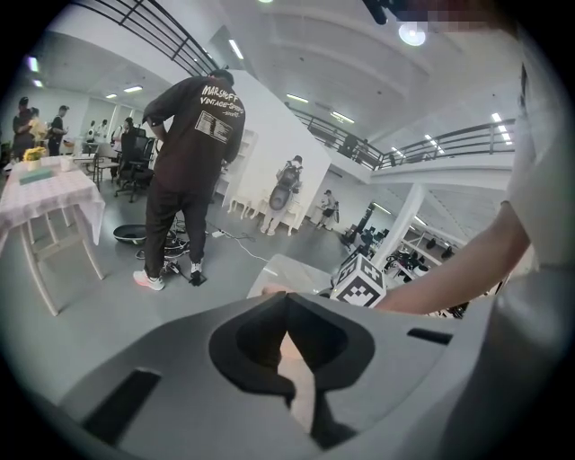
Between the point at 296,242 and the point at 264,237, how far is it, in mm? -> 671 mm
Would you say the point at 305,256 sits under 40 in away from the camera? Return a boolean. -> false
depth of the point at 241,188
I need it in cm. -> 262.5 cm
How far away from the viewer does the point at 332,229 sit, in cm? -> 420.4 cm
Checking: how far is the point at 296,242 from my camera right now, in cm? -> 252.4 cm
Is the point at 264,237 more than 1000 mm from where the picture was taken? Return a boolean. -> true
